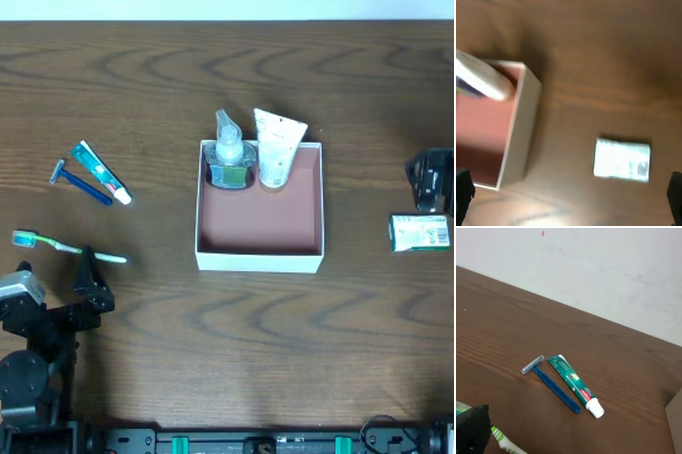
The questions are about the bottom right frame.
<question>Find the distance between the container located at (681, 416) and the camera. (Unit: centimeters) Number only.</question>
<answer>8.2</answer>
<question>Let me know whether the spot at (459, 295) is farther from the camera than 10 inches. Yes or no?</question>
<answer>yes</answer>
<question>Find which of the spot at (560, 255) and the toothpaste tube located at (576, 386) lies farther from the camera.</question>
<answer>spot at (560, 255)</answer>
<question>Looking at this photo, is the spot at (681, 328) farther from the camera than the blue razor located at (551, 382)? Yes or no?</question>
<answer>yes</answer>
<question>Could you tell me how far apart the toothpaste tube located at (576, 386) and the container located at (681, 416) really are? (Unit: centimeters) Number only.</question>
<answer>24.8</answer>
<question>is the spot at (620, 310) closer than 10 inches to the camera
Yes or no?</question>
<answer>no</answer>
